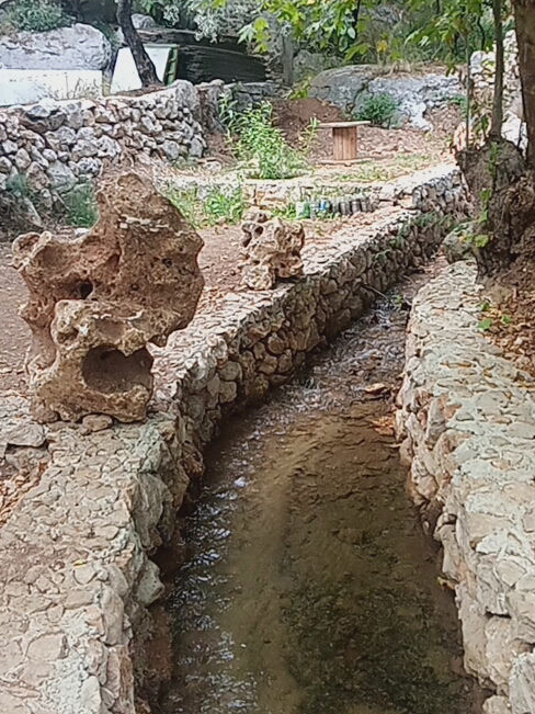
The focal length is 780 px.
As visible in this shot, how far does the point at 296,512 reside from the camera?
12.6 feet

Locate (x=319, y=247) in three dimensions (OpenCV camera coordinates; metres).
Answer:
(0.45, -0.96, 6.72)

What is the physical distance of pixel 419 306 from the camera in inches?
188

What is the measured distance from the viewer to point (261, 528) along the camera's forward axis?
3.73 m

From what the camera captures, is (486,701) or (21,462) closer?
(486,701)

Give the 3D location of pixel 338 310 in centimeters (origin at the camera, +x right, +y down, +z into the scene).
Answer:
(58, -38, 630)

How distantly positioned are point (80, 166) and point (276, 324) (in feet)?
15.1

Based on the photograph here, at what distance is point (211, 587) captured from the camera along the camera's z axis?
3.35 m

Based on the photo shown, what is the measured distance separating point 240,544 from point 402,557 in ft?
2.42

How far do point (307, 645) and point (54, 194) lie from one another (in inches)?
257

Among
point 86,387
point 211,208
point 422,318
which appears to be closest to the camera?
point 86,387

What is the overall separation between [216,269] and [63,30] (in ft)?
33.4

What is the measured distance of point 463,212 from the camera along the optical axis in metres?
8.63

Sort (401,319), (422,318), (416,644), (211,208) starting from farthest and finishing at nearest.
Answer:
(211,208) > (401,319) > (422,318) > (416,644)

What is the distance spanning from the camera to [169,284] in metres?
3.66

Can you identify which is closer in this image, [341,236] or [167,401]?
[167,401]

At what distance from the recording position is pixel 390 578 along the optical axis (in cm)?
334

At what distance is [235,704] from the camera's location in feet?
9.06

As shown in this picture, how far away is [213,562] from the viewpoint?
11.5ft

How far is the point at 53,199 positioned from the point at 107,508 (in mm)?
6047

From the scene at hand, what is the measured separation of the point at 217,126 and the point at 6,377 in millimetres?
8020

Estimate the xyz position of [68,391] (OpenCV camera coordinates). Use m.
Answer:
(-0.88, 0.15, 3.52)

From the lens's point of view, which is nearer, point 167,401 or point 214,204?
point 167,401
